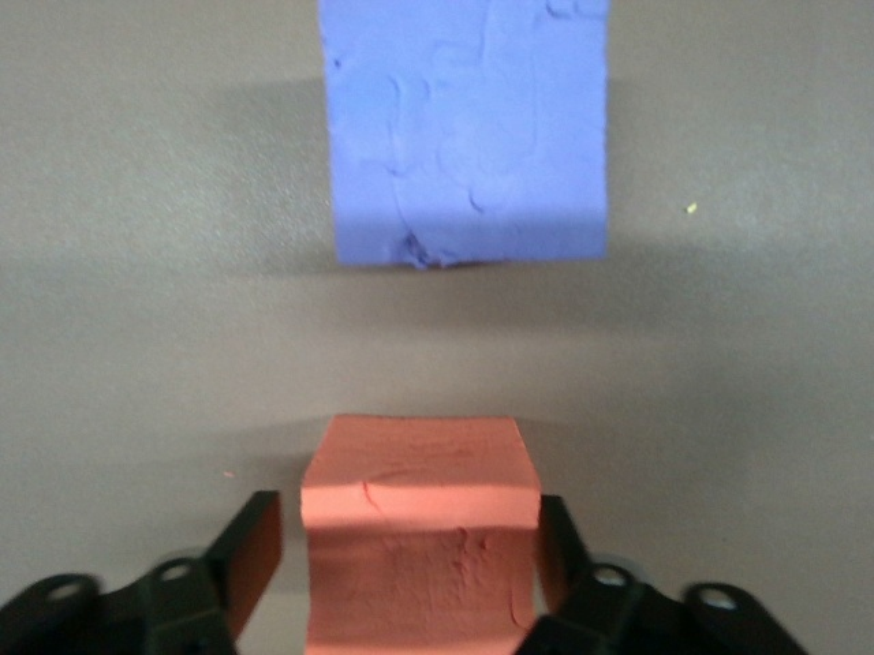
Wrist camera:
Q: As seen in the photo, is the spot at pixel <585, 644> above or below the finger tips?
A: Below
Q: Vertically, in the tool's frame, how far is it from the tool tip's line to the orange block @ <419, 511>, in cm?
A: Up 2.1 cm
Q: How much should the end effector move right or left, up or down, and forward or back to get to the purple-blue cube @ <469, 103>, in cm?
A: Right 1.6 cm; up 11.6 cm; back 3.9 cm
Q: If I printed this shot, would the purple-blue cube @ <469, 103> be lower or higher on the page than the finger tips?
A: Higher
